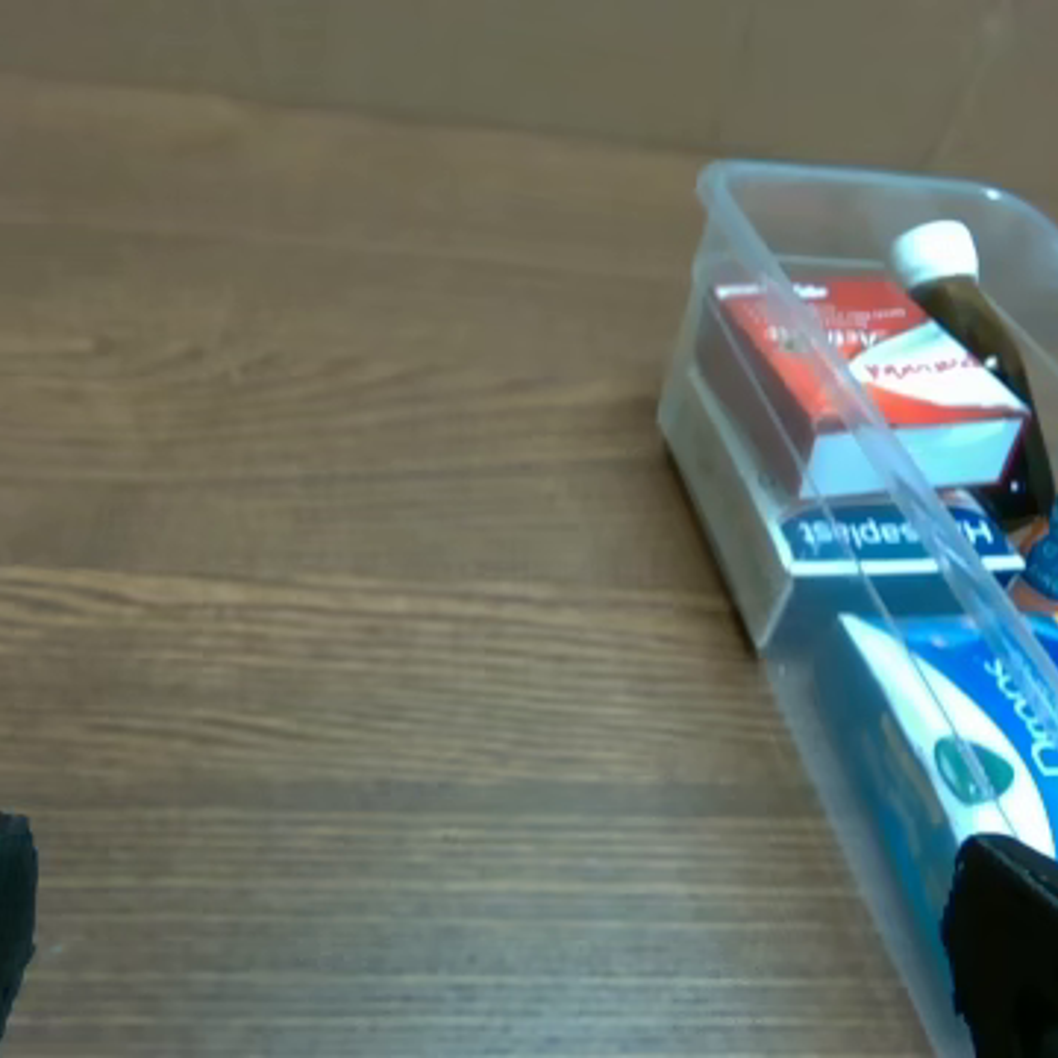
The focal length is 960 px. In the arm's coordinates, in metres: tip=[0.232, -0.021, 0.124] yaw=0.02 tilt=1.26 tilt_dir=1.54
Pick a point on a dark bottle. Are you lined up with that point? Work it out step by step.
Dark bottle: pixel (933, 251)
Where the gripper would land, going straight down: below the image
Gap right in the image ~ 0.168 m
Gap up in the image ~ 0.272 m
Image right, in the arm's axes = (cos(yaw), sin(yaw)) = (cos(0.02), sin(0.02)) = (1.000, 0.020)
Image up, in the arm's axes = (-sin(yaw), cos(yaw)) = (-0.020, 1.000)
Move = gap right * image right + gap up * image up = 0.168 * (1.000, 0.020) + 0.272 * (-0.020, 1.000) = (0.163, 0.275) m
Goal = tip + move = (0.232, -0.021) + (0.163, 0.275) = (0.395, 0.254) m
Length of the move = sqrt(0.163**2 + 0.275**2) = 0.320 m
Lined up (within 0.02 m)? 0.320 >= 0.02, so no
